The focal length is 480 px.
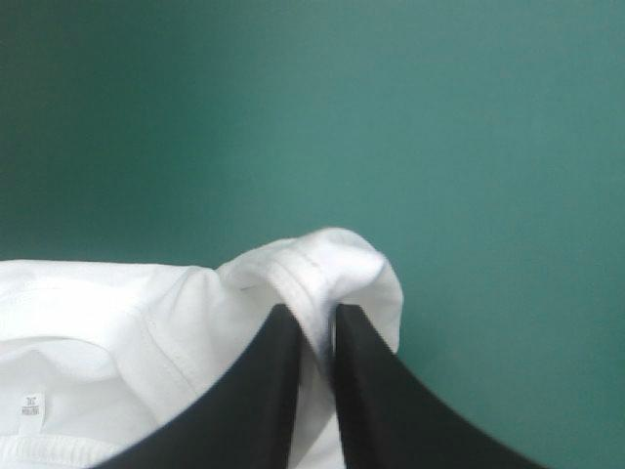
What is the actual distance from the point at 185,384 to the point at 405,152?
13.6 centimetres

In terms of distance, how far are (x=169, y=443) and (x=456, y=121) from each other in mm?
197

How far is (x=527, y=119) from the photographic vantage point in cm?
22.3

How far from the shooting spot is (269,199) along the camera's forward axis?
8.79 inches

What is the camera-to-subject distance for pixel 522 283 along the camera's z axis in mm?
212

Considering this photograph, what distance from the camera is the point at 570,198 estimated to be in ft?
0.710

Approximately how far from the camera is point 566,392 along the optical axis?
0.670 ft

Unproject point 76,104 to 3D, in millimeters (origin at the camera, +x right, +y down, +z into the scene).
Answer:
(-113, -52, 235)

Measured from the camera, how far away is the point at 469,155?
0.730 feet

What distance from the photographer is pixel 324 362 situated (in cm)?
10.9

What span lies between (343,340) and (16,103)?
217 mm

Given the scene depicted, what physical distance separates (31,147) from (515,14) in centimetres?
23.6

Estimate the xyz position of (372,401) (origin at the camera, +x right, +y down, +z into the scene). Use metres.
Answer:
(0.010, 0.030, 0.077)

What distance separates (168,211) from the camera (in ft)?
0.734
